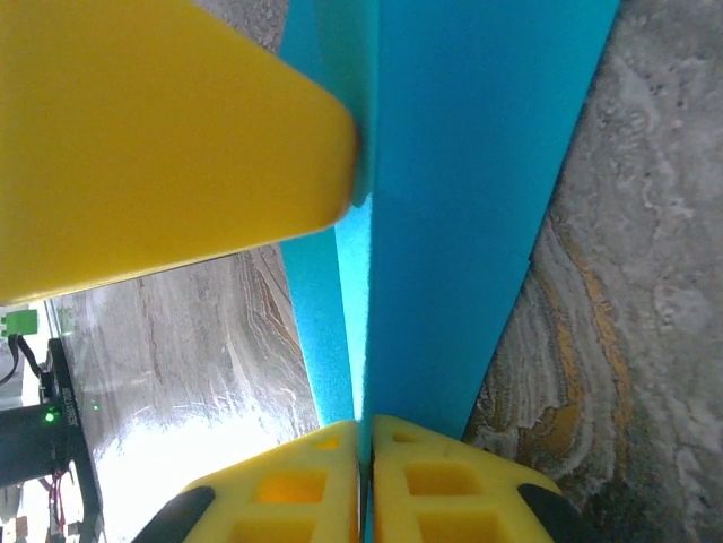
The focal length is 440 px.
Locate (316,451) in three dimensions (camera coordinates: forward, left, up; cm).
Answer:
(7.5, 0.8, -3.1)

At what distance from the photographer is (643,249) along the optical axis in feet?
0.205

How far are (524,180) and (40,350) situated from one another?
0.564m

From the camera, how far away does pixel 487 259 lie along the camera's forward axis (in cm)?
7.7

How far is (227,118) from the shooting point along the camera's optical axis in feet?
0.143

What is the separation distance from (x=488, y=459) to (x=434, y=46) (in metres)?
0.069

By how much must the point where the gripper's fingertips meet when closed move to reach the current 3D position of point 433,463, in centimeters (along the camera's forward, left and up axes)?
(-2.2, -1.0, 0.5)

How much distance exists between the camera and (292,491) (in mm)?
72

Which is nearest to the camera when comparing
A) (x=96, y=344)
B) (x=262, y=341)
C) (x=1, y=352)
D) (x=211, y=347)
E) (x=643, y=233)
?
(x=643, y=233)

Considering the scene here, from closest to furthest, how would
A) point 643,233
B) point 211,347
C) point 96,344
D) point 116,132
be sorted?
point 116,132
point 643,233
point 211,347
point 96,344

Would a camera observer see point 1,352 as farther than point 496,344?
Yes

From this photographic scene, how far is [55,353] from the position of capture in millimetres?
427

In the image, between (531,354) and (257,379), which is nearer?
(531,354)

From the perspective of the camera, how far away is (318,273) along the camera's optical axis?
114 mm

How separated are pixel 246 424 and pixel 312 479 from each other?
0.088m

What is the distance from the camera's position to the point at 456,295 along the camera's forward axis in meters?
0.079

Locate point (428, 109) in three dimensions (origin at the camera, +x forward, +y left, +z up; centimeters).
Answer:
(7.6, -1.1, 2.8)

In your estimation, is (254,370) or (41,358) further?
(41,358)

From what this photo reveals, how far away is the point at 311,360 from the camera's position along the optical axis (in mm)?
115

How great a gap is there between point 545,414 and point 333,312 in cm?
5.4

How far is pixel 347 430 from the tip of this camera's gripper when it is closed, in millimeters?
13

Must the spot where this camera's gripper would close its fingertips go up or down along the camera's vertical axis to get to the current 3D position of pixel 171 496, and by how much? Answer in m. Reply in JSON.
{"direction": "down", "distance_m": 0.070}

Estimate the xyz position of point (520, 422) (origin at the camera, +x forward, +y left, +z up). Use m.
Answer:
(0.077, -0.028, -0.026)

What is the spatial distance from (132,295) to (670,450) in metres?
0.256

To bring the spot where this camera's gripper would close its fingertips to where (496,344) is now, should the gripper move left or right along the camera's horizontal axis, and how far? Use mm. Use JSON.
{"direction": "right", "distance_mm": 23}

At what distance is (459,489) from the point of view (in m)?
0.071

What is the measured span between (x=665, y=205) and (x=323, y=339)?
78 mm
